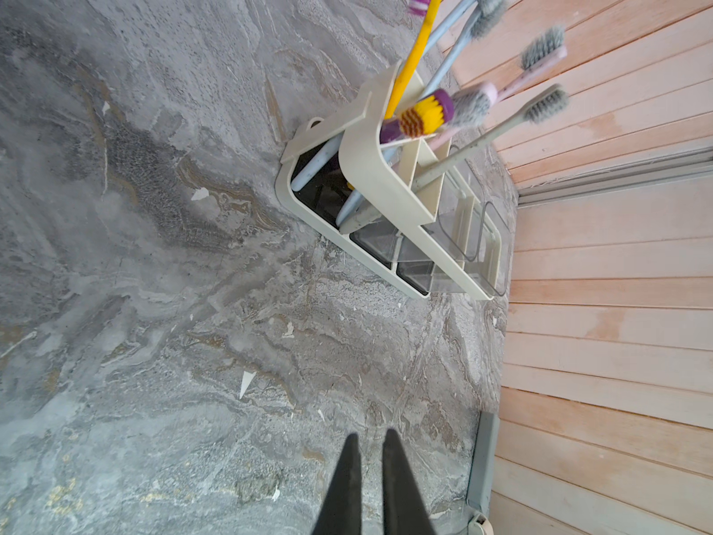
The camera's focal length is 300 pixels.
closest to lens, pixel (x=514, y=53) or the toothbrush holder at pixel (x=365, y=161) ... toothbrush holder at pixel (x=365, y=161)
pixel (x=264, y=152) observed depth (millimeters) ... 247
line length the toothbrush holder at pixel (x=365, y=161) to pixel (x=349, y=38) (millimeters) ... 219
pixel (x=196, y=384) distance from pixel (x=264, y=152) (millimeters) ... 168
